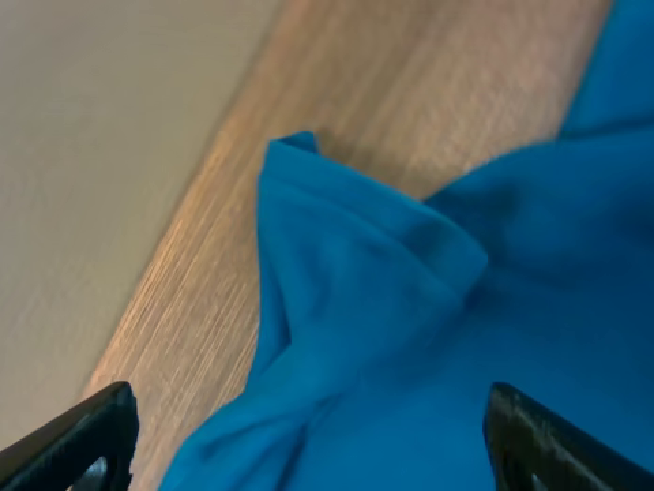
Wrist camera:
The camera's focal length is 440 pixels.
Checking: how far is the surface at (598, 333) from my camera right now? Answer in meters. about 0.161 meters
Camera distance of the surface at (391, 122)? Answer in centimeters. about 23.3 centimeters
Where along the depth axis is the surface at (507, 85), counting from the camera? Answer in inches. about 8.2 inches
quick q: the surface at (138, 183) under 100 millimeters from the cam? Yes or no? no
